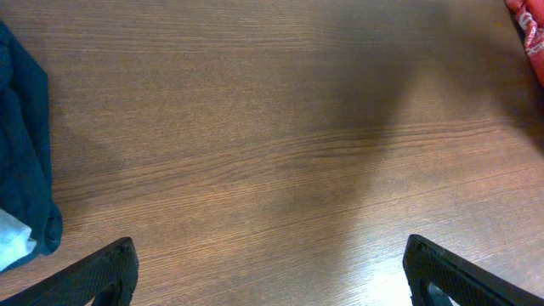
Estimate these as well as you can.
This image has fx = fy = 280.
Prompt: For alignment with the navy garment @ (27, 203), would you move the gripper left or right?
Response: Left

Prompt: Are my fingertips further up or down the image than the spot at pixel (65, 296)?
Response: Up

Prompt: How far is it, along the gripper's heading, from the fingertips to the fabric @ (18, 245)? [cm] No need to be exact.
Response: Roughly 7cm

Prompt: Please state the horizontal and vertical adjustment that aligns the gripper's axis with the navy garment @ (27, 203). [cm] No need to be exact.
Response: Left by 20cm and down by 6cm

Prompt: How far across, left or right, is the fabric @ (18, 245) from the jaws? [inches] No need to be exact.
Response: Left by 7in

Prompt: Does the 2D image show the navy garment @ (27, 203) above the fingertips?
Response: Yes

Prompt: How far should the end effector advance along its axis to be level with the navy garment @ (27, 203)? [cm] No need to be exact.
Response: Roughly 11cm

